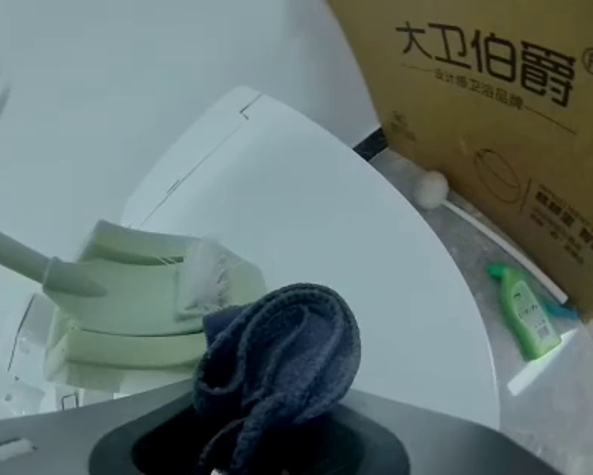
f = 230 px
The cloth at x=276, y=345 and the point at x=188, y=114: which of them is farther from the lens?
(A) the cloth at x=276, y=345
(B) the point at x=188, y=114
(B) the point at x=188, y=114
What is the direct line distance between the point at x=293, y=254 and the cloth at x=276, y=345?
(A) 10.2 centimeters
(B) 3.3 centimeters
(C) 5.8 centimeters
(A) 10.2 centimeters
What's the camera's distance to the point at x=293, y=254?
(A) 17.9 centimeters
(B) 10.8 centimeters
(C) 4.0 centimeters
(D) 6.6 centimeters
(A) 17.9 centimeters
Estimate depth: the point at x=440, y=93.
(A) 45.2 centimeters
(B) 27.3 centimeters
(A) 45.2 centimeters
